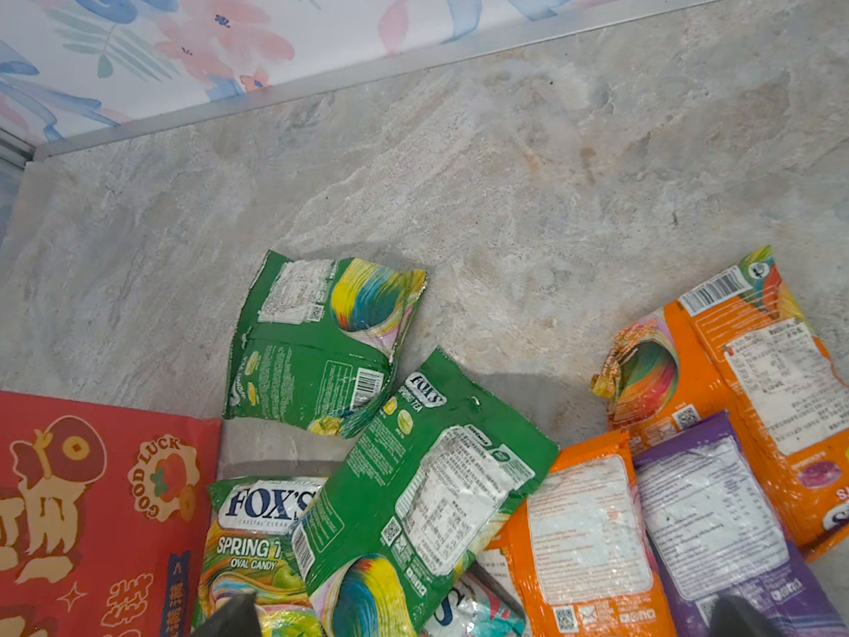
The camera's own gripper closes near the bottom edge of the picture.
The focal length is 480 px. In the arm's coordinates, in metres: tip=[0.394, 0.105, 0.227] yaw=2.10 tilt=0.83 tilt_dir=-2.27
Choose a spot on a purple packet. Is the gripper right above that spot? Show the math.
Purple packet: pixel (723, 549)
Where the gripper would land: (589, 551)
Error right in the image ≈ 0.062 m
Error up in the image ≈ 0.002 m
Image right, in the arm's axes = (cos(yaw), sin(yaw)) = (cos(2.10), sin(2.10)) = (-0.505, 0.863)
Image up, in the arm's axes = (-sin(yaw), cos(yaw)) = (-0.863, -0.505)
Move = error right * image right + error up * image up = 0.062 * (-0.505, 0.863) + 0.002 * (-0.863, -0.505) = (-0.033, 0.052) m
Target = tip + move = (0.394, 0.105) + (-0.033, 0.052) = (0.361, 0.157) m
Length of the move = sqrt((-0.033)^2 + 0.052^2) = 0.062 m
Lined up (within 0.02 m)? 0.062 >= 0.02, so no
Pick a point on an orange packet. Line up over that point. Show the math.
Orange packet: pixel (733, 351)
Where the gripper would land: (589, 551)
Error right in the image ≈ 0.080 m
Error up in the image ≈ 0.093 m
Image right, in the arm's axes = (cos(yaw), sin(yaw)) = (cos(2.10), sin(2.10)) = (-0.505, 0.863)
Image up, in the arm's axes = (-sin(yaw), cos(yaw)) = (-0.863, -0.505)
Move = error right * image right + error up * image up = 0.080 * (-0.505, 0.863) + 0.093 * (-0.863, -0.505) = (-0.121, 0.022) m
Target = tip + move = (0.394, 0.105) + (-0.121, 0.022) = (0.273, 0.127) m
Length of the move = sqrt((-0.121)^2 + 0.022^2) = 0.123 m
Lined up before the move (within 0.02 m)? 0.123 >= 0.02, so no
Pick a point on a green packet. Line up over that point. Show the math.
Green packet: pixel (326, 316)
Where the gripper would land: (589, 551)
Error right in the image ≈ -0.185 m
Error up in the image ≈ 0.147 m
Image right, in the arm's axes = (cos(yaw), sin(yaw)) = (cos(2.10), sin(2.10)) = (-0.505, 0.863)
Image up, in the arm's axes = (-sin(yaw), cos(yaw)) = (-0.863, -0.505)
Move = error right * image right + error up * image up = -0.185 * (-0.505, 0.863) + 0.147 * (-0.863, -0.505) = (-0.033, -0.234) m
Target = tip + move = (0.394, 0.105) + (-0.033, -0.234) = (0.361, -0.129) m
Length of the move = sqrt((-0.033)^2 + (-0.234)^2) = 0.236 m
Lined up before the move (within 0.02 m)? 0.236 >= 0.02, so no
